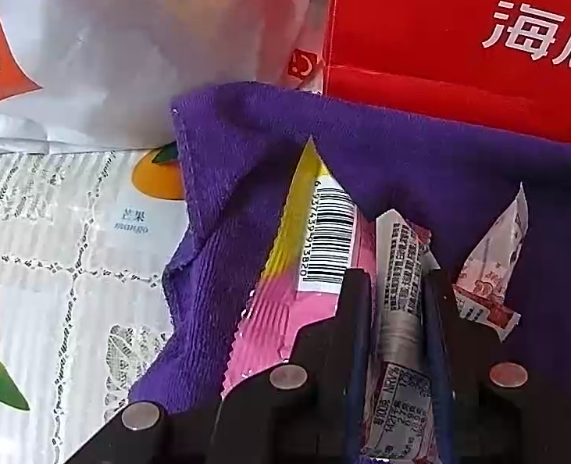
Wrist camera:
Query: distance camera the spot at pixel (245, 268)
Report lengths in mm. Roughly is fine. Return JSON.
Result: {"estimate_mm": 184}
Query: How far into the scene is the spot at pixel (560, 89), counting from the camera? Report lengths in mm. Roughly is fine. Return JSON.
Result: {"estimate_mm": 186}
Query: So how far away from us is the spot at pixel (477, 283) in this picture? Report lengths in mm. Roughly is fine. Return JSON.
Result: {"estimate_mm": 174}
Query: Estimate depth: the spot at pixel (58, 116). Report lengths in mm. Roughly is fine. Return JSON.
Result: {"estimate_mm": 193}
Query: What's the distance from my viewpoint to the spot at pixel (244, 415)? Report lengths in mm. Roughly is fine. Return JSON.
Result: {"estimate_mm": 72}
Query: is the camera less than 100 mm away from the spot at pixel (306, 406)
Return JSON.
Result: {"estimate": true}
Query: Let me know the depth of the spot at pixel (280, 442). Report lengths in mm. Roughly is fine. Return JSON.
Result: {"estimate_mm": 71}
